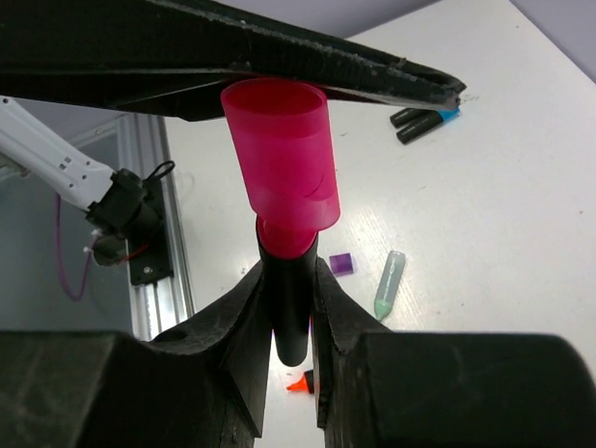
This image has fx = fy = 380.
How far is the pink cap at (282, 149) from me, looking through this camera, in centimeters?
I'd say 8.3 centimeters.
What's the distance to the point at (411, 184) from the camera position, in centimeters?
Around 57.3 centimeters.
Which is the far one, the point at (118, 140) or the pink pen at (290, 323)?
The point at (118, 140) is the farther one.
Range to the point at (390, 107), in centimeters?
Roughly 64.5 centimeters from the viewpoint.
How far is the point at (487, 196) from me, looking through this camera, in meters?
Estimated at 0.536 meters.
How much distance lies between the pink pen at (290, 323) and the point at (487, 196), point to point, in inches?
It's about 19.6 inches.
